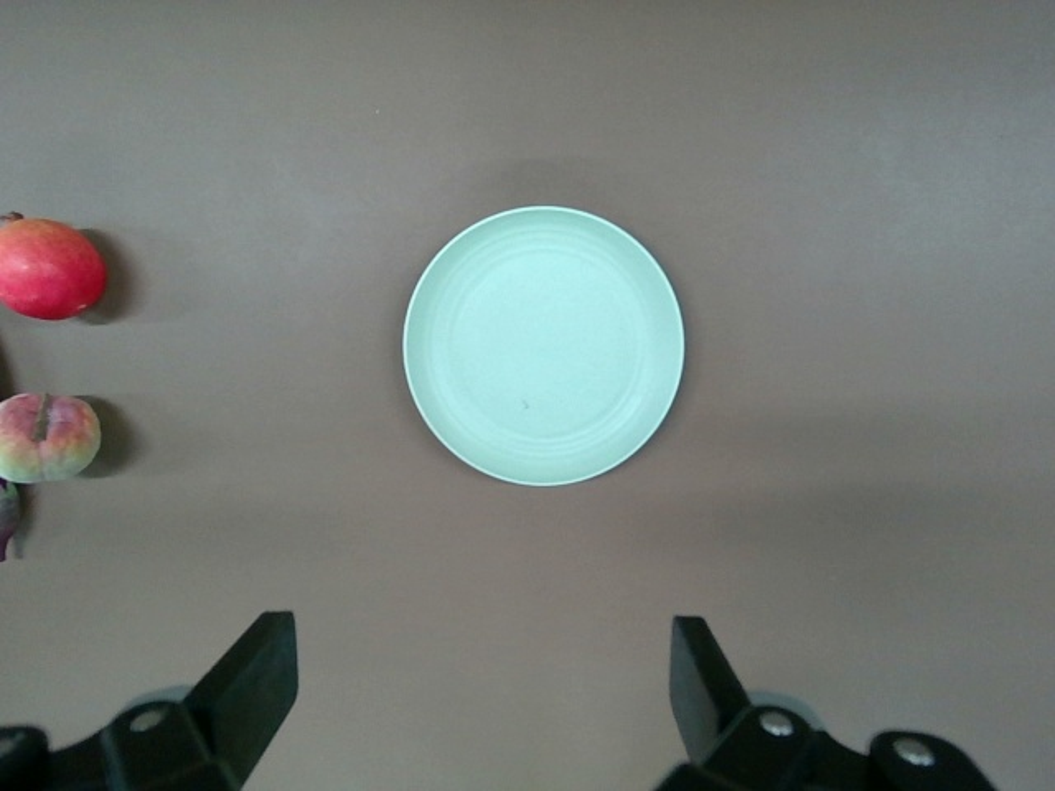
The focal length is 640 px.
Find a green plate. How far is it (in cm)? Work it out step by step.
Location: (544, 343)
Endpoints: (403, 346), (684, 346)
Apparent span = 684 − 403 = 281 px
Real span ≈ 22.9 cm
Distance from the camera = focal length × real span ÷ apparent span = 640 × 22.9 ÷ 281 = 52.2 cm
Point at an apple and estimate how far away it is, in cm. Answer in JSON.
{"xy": [50, 271], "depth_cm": 49.5}
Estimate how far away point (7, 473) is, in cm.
50.4
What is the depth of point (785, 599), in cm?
55.8
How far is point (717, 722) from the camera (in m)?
0.113
